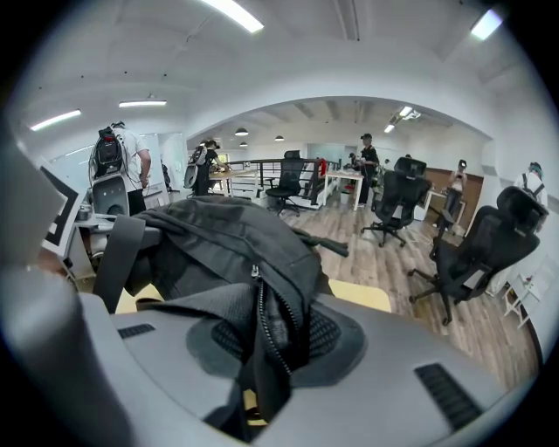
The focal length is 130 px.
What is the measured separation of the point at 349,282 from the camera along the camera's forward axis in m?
1.106

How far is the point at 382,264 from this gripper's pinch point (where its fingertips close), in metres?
1.705

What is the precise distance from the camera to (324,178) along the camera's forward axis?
120.69 inches

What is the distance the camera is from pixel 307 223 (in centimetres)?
218.5

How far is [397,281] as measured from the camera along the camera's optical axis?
102.5 cm

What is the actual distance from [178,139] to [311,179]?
4793mm

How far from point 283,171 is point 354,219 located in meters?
1.698

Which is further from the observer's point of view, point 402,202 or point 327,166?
point 327,166

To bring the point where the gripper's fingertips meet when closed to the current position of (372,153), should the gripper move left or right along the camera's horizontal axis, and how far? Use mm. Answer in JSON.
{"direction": "right", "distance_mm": 2078}

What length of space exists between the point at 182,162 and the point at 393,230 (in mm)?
6272

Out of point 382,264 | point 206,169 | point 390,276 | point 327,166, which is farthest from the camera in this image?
point 327,166

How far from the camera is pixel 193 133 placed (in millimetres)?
3423

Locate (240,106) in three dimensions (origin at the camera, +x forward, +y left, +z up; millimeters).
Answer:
(2458, 1000, 2863)

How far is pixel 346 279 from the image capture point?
113.6 centimetres

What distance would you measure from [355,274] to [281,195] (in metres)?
1.599

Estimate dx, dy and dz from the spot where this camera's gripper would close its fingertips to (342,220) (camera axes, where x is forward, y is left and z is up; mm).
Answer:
(2214, -1141, 127)

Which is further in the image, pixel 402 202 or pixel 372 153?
pixel 372 153

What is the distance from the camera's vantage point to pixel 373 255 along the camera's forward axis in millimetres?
1424

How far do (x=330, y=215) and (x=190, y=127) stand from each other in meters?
5.233

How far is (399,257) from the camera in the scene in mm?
1327

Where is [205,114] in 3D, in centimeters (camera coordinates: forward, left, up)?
(292.6, 229.0, 329.4)

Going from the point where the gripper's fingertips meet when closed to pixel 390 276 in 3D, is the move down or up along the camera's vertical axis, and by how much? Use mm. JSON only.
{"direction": "down", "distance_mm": 496}

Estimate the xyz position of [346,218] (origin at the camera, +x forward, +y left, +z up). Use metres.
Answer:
(2.384, -1.240, 0.110)

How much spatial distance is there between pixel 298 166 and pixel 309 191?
72.0 centimetres

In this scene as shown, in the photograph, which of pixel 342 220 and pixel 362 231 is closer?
pixel 362 231

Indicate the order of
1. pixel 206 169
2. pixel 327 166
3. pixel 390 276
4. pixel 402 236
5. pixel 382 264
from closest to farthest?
pixel 390 276 < pixel 382 264 < pixel 402 236 < pixel 206 169 < pixel 327 166

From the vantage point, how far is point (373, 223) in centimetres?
200.6
